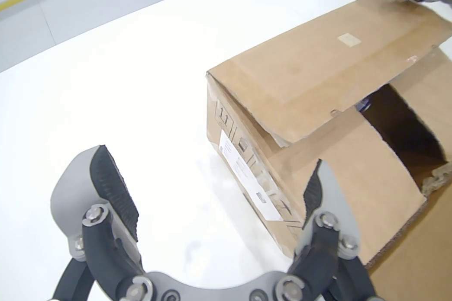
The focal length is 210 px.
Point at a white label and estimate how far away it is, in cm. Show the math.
Position in the image: (225, 142)
Edges: (220, 138), (274, 220)
Apparent size = √((274 − 220)² + (220 − 138)²) = 98 px
Real size ≈ 12.7 cm
Distance from the camera = focal length × real size / apparent size = 210 × 12.7 / 98 = 27.2 cm
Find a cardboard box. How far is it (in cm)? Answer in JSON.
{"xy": [281, 105], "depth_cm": 19.5}
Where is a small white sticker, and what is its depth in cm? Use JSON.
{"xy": [348, 38], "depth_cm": 23.6}
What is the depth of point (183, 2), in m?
0.448
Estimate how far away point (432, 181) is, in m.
0.216
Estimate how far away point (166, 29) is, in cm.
42.3
